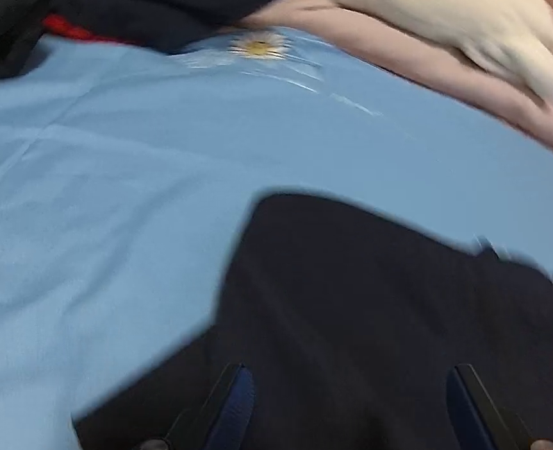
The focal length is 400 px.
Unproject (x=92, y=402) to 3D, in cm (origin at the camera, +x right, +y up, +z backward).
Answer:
(-9.0, -7.8, -15.8)

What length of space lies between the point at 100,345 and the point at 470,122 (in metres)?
0.539

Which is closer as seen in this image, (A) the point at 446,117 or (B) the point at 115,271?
(B) the point at 115,271

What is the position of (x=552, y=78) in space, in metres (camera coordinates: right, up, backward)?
(0.439, 0.265, -0.510)

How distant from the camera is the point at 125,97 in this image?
32.7cm

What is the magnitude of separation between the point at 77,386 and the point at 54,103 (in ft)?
0.847

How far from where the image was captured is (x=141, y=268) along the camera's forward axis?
0.701 ft

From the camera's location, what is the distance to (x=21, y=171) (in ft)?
0.806

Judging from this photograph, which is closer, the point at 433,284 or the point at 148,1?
the point at 433,284

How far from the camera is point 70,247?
209 mm

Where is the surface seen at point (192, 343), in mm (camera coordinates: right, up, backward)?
(-43, -57, -187)

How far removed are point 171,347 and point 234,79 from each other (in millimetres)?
299

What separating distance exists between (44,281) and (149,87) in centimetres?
22.1

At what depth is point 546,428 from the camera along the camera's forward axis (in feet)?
0.595

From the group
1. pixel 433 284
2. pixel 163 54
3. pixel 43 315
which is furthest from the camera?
pixel 163 54

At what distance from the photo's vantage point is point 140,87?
345 millimetres

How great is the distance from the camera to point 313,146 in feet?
1.115

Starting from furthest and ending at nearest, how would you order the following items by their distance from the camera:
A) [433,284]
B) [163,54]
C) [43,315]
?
[163,54]
[433,284]
[43,315]

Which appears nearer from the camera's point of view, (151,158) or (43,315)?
(43,315)

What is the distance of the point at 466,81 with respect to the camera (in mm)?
549

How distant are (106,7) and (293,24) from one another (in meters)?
0.264

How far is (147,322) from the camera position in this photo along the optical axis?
0.635 ft

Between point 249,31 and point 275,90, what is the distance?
0.522ft
